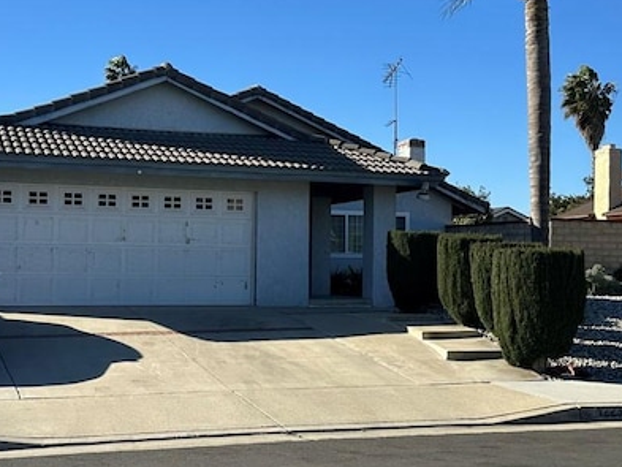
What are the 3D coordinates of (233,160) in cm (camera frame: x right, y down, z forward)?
(-143, -134, 1572)

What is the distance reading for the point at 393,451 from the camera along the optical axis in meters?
7.54

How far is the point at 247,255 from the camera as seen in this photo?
54.5ft

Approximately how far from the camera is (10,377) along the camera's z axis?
31.9 ft

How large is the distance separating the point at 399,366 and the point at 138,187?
6625 mm

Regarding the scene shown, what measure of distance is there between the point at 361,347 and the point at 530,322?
258cm

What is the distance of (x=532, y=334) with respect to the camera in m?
11.3

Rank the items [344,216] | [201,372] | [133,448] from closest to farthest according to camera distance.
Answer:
[133,448]
[201,372]
[344,216]

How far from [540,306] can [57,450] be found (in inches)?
257

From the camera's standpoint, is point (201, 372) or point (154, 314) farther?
point (154, 314)

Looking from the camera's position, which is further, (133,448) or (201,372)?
(201,372)

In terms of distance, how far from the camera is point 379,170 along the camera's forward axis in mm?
16650

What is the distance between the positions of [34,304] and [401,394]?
7.78 m

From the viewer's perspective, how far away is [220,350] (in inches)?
471

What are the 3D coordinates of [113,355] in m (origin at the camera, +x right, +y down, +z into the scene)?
(-2.63, 1.62, 11.25)

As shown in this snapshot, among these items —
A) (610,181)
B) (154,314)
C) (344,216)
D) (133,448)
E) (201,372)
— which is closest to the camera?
(133,448)

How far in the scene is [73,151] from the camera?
14.7 meters

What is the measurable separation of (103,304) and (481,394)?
25.6 ft

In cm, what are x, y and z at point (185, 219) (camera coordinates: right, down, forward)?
(-238, -27, 1616)

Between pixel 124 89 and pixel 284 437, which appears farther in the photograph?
pixel 124 89

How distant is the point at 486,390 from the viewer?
1053 cm

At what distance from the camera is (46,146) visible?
14.8 m

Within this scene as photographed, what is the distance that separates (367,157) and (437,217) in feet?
28.1
